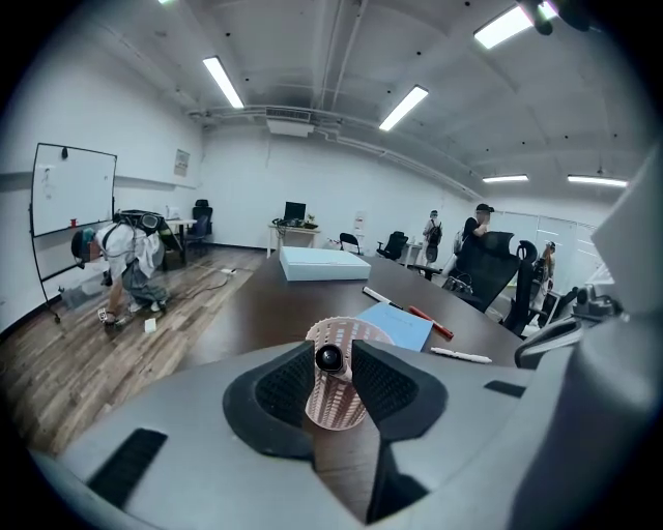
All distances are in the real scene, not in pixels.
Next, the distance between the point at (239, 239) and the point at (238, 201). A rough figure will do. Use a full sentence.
The distance from the point at (239, 239) to the point at (238, 201) is 0.9 meters.

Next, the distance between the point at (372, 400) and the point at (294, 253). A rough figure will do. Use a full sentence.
The distance from the point at (372, 400) to the point at (294, 253) is 0.6 meters.

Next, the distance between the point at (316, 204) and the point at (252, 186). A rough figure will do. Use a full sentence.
The distance from the point at (316, 204) to the point at (252, 186) is 1.6 meters.

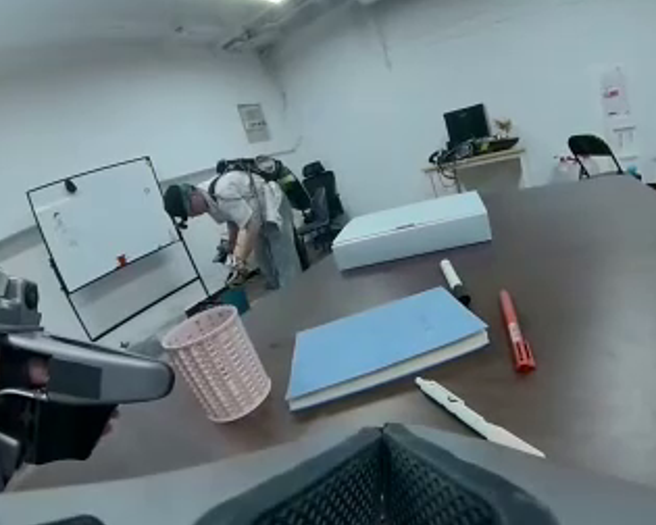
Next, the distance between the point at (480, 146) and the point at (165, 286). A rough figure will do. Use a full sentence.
The distance from the point at (480, 146) to the point at (165, 286) is 3.4 meters.

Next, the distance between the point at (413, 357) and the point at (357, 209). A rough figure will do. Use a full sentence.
The distance from the point at (413, 357) to the point at (357, 209) is 4.4 meters.

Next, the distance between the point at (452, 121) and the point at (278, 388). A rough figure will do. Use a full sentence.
The distance from the point at (452, 121) to the point at (278, 388) is 3.3 meters.

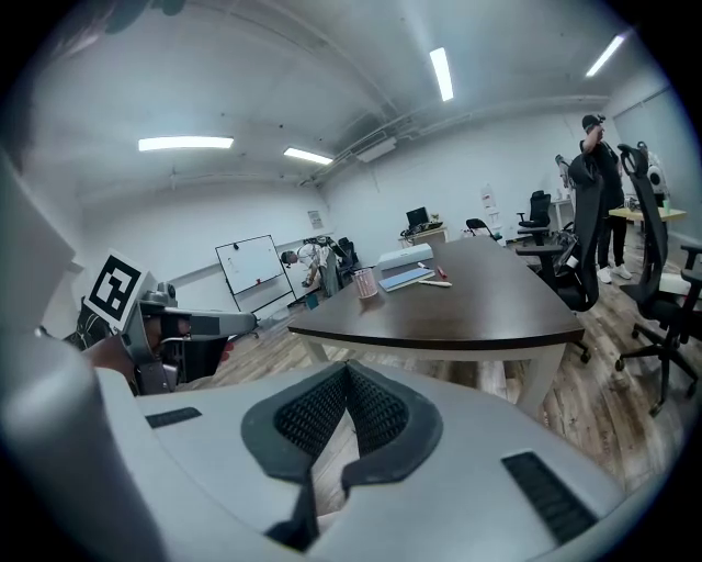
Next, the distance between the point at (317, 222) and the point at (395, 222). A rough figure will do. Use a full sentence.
The distance from the point at (317, 222) to the point at (395, 222) is 2.3 meters.

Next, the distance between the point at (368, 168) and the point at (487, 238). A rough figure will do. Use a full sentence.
The distance from the point at (368, 168) to the point at (487, 238) is 4.3 meters.

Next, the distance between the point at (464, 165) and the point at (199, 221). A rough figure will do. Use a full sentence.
The distance from the point at (464, 165) to the point at (199, 221) is 5.5 meters.

